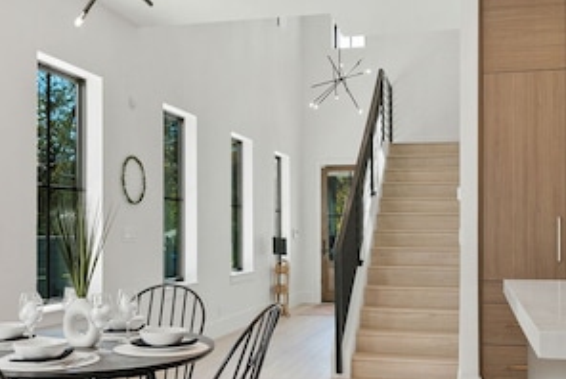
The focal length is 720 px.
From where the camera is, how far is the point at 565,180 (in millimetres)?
5135

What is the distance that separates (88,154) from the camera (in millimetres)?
5806

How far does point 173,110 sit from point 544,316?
216 inches

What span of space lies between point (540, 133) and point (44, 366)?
394 centimetres

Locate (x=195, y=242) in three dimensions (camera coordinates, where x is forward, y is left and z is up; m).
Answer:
(7.69, 0.93, -0.57)

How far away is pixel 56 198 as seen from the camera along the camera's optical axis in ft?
17.9

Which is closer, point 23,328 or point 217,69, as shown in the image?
point 23,328

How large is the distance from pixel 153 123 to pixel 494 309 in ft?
11.2

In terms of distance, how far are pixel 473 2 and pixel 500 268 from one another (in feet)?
6.43

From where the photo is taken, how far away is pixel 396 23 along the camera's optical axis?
6.55m

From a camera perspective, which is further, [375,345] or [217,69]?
[217,69]

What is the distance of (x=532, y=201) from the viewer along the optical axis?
17.0ft

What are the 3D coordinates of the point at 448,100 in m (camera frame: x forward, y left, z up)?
(10.90, -2.49, 1.33)

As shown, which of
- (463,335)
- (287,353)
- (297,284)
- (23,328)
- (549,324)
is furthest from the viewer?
(297,284)

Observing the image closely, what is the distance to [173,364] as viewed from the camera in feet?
8.74

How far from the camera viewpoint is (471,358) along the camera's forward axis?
17.1 ft

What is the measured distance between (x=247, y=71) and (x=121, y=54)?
3361mm

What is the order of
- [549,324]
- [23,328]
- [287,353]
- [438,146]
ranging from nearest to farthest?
1. [549,324]
2. [23,328]
3. [287,353]
4. [438,146]

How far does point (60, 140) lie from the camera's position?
218 inches

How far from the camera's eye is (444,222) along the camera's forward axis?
7.69m

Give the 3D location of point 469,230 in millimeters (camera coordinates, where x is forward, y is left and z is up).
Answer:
(5278, -1371, -305)

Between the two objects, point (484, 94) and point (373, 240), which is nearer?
point (484, 94)

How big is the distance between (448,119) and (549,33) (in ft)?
18.6
